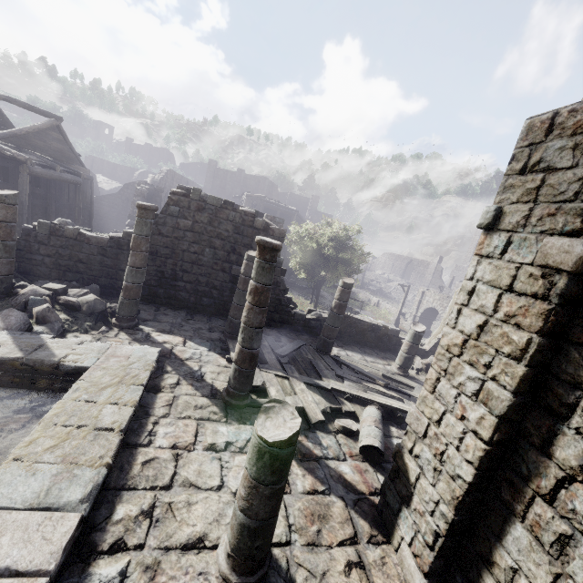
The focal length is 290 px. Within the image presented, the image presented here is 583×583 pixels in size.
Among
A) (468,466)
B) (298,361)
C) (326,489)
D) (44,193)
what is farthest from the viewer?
(44,193)

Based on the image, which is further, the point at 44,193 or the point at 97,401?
the point at 44,193

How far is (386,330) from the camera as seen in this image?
48.0ft

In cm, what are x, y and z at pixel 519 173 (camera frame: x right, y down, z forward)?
(290, -150, 371)

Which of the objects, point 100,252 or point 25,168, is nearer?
point 100,252

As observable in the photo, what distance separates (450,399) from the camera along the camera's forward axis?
409 centimetres

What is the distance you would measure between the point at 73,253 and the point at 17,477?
30.6 feet

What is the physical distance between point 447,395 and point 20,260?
13959 millimetres

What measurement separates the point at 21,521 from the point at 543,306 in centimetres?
630

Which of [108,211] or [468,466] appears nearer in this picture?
[468,466]

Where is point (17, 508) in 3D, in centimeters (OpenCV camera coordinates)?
(-323, 256, 344)

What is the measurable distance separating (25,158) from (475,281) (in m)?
21.8

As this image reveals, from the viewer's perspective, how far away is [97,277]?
11.3m

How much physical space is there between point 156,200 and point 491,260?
27220 mm

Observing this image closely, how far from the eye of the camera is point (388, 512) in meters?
4.89

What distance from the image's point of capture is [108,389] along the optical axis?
580cm

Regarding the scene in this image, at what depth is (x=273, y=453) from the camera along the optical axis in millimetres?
3275

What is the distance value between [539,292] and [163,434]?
626 centimetres

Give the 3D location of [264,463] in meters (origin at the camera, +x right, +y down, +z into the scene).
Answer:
(-0.31, 1.96, 3.32)

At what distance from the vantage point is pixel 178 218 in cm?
1143

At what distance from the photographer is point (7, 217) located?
798 cm

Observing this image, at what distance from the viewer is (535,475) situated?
3.23m

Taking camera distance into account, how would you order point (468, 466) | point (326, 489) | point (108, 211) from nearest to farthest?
1. point (468, 466)
2. point (326, 489)
3. point (108, 211)
